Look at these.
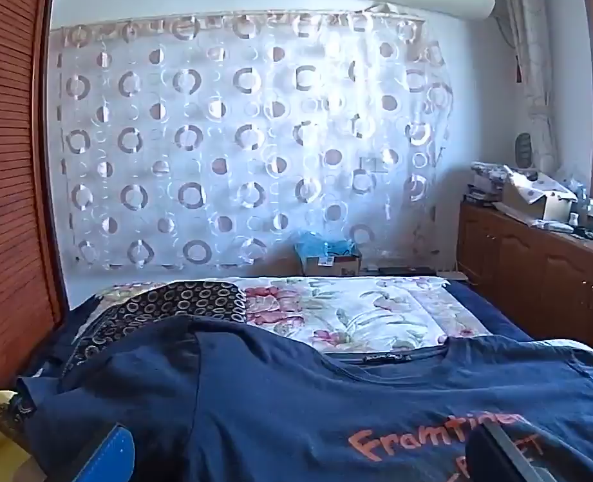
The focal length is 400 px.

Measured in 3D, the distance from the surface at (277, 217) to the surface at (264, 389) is 1.9 m.
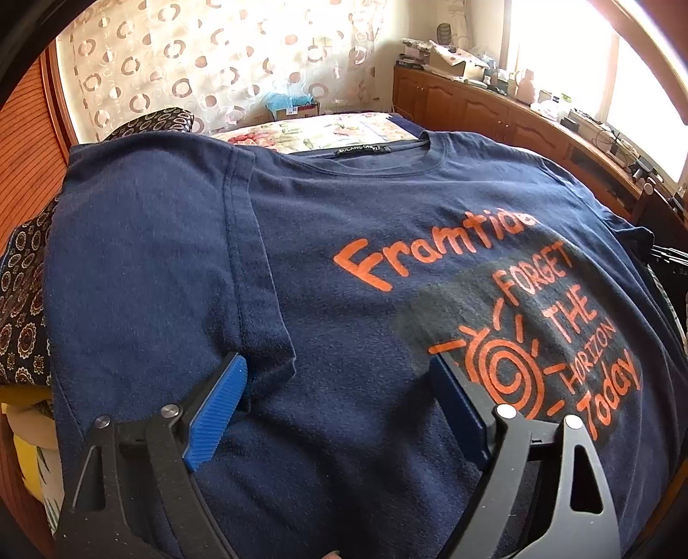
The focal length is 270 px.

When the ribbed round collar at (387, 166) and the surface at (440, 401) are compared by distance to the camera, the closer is the surface at (440, 401).
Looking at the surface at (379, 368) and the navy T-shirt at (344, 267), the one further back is the navy T-shirt at (344, 267).
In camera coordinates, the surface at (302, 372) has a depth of 0.1 m.
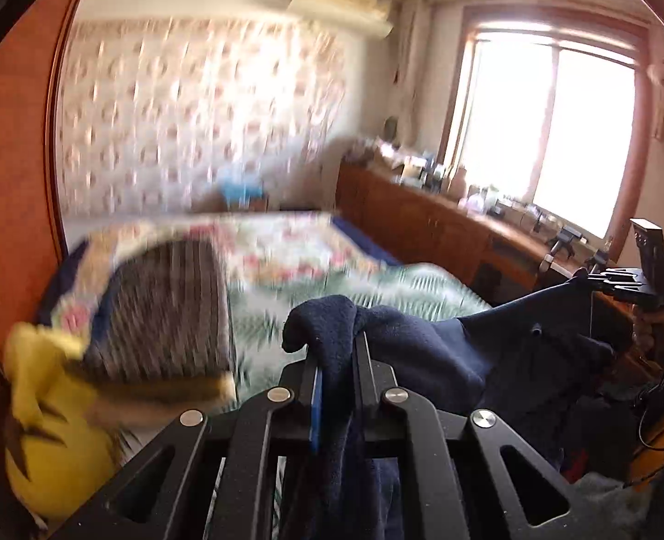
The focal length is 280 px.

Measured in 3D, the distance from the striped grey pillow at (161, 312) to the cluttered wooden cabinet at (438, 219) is 1.6 m.
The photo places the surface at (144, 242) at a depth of 1.0 m.
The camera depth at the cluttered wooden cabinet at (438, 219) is 1.7 m.
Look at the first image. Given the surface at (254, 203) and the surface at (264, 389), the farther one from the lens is the surface at (254, 203).
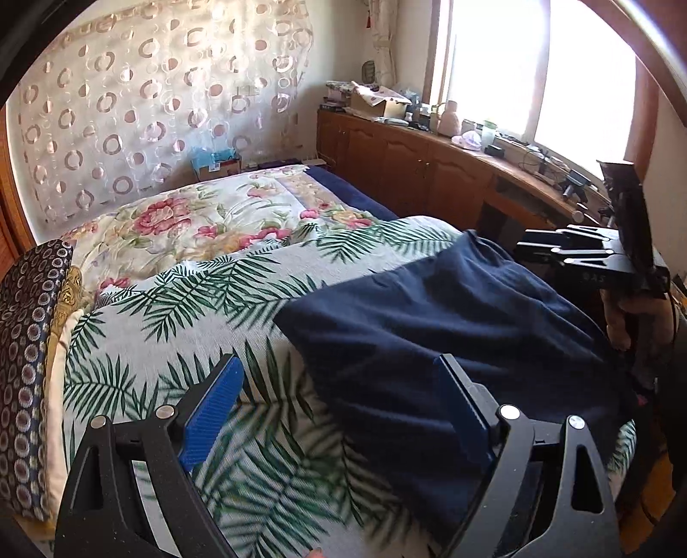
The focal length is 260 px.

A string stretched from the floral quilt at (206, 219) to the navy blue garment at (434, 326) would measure 0.9 m.
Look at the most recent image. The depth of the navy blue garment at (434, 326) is 0.2 m.
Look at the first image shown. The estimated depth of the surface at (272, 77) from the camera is 2.0 m.
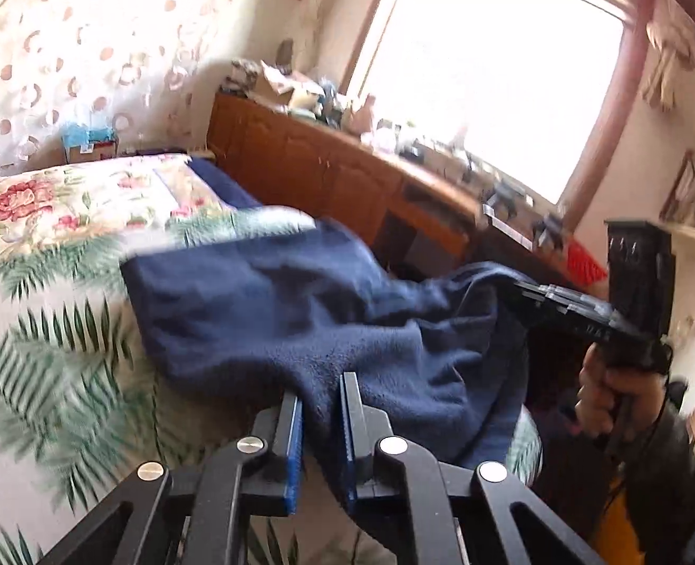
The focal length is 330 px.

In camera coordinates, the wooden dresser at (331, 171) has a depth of 1.5 m.
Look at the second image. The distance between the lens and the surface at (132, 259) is 0.1 m.
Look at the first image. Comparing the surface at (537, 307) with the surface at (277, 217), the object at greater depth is the surface at (277, 217).
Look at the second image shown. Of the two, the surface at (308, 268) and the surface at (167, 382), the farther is the surface at (308, 268).
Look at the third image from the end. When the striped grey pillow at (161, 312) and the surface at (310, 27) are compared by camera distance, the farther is the surface at (310, 27).
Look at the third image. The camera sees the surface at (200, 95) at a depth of 1.6 m.
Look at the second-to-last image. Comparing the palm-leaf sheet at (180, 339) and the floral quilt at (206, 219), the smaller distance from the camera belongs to the palm-leaf sheet.
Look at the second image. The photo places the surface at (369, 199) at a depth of 0.2 m.
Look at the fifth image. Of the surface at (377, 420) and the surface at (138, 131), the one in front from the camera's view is the surface at (377, 420).
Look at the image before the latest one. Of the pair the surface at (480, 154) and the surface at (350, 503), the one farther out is the surface at (480, 154).
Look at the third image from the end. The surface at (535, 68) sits 1.2 m from the camera.
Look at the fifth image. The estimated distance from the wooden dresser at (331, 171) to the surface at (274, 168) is 0.4 m.
